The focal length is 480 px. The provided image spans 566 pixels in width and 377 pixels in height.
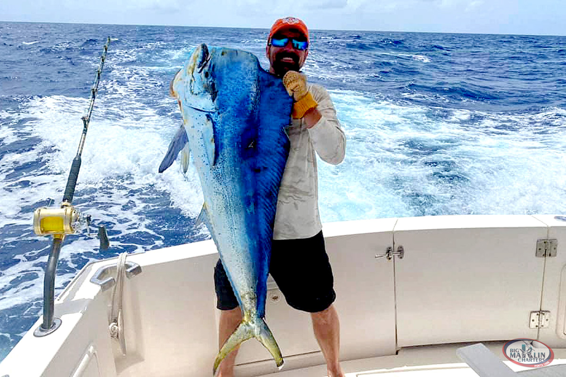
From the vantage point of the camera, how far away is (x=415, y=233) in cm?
207

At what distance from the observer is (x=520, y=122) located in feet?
32.0

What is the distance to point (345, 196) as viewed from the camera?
19.3 feet

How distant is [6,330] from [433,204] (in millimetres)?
4499

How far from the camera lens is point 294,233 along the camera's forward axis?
1.62 metres

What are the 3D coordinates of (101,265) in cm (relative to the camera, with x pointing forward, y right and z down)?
(182, -70, 30)

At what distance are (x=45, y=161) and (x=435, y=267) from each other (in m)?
5.95

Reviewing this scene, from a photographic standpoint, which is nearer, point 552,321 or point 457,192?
point 552,321

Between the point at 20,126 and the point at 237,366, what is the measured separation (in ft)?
25.1

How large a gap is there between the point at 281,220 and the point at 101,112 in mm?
8290

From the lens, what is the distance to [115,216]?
5262 millimetres

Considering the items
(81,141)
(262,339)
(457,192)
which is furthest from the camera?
(457,192)

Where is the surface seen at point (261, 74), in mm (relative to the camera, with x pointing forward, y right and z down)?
(1216, -55, -291)

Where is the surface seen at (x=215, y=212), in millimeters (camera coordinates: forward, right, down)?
(1265, -179, 63)

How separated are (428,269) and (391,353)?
44 centimetres

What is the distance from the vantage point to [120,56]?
16078 millimetres

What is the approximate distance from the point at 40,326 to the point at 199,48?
934 mm

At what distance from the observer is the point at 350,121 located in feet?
29.3

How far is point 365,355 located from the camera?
7.21ft

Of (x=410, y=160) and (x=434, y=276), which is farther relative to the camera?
(x=410, y=160)

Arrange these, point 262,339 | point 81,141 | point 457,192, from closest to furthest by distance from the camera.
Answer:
1. point 262,339
2. point 81,141
3. point 457,192

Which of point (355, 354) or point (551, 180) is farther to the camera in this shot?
point (551, 180)

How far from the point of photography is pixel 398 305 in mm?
2150
